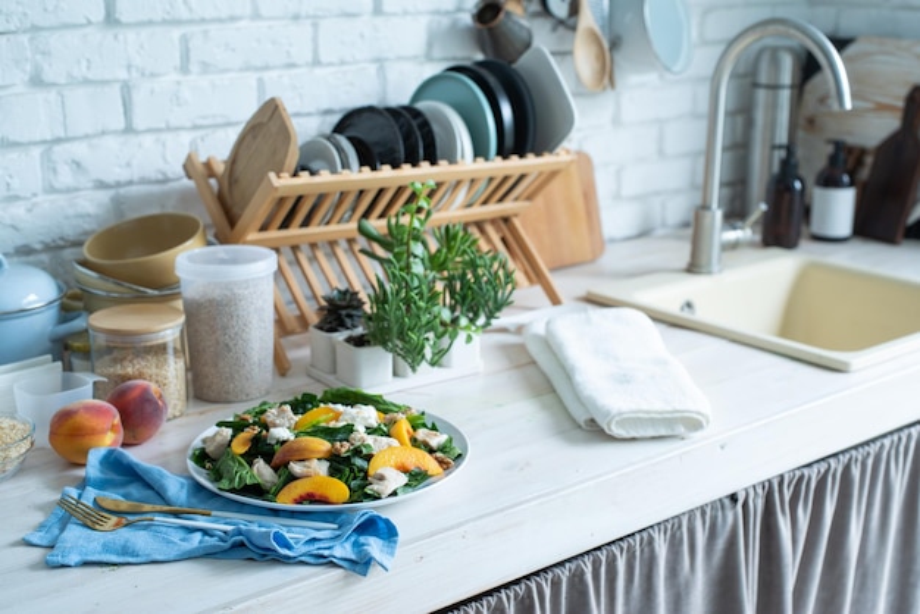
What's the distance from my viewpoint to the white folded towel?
1.84 meters.
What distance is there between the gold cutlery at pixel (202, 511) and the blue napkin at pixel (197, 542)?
0.06 meters.
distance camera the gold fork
1.54 meters.
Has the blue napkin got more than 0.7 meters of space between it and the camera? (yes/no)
Yes.
